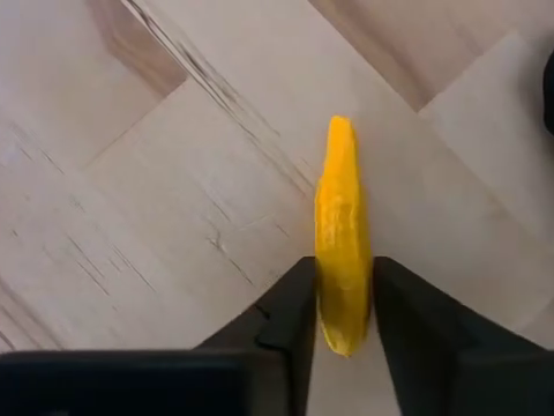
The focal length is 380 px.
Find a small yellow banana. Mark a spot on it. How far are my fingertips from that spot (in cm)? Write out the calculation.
Where the fingertips would meet: pixel (352, 276), depth ~ 11.0 cm
Small yellow banana: pixel (342, 224), depth ~ 9.8 cm
Ahead = object depth - fingertip depth = 9.8 - 11.0 = -1.2 cm
Right of the fingertips ~ -0.4 cm
Down from the fingertips ~ -1.6 cm
Distance = sqrt(ahead**2 + right**2 + down**2) = sqrt((-1.2)**2 + (-0.4)**2 + (-1.6)**2) = 2.0 cm
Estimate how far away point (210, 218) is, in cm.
11.3
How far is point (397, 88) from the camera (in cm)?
11.9
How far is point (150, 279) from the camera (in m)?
0.11
